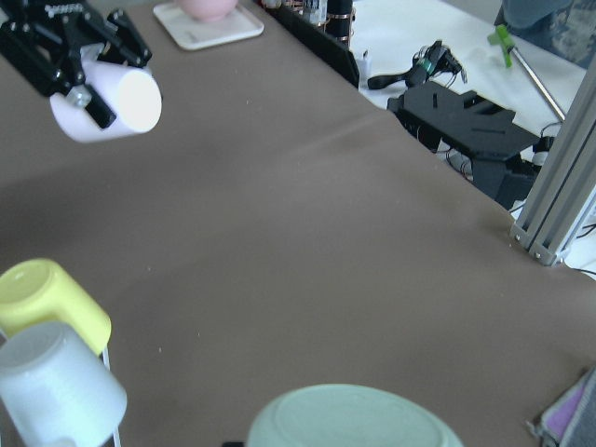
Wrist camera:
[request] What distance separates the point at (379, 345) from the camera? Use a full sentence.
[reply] Along the camera's viewing axis, the point at (379, 345) is 47.3 cm out.
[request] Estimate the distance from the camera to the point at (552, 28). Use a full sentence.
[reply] The range from the camera to the point at (552, 28) is 121.8 cm.
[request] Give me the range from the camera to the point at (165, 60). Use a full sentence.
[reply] The distance from the camera to the point at (165, 60) is 98.5 cm.
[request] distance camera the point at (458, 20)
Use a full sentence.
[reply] From the viewpoint of this photo, the point at (458, 20) is 136.3 cm away.
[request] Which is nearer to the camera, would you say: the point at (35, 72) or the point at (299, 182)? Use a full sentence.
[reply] Of the point at (35, 72) and the point at (299, 182), the one in front from the camera's view is the point at (35, 72).
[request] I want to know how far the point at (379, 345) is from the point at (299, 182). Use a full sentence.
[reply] The segment joining the point at (379, 345) and the point at (299, 182) has a length of 29.2 cm.
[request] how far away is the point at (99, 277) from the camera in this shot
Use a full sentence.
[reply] The point at (99, 277) lies at roughly 54.7 cm from the camera.
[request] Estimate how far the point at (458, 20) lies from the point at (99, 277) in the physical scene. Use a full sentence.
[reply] distance from the point at (99, 277) to the point at (458, 20) is roughly 132.1 cm
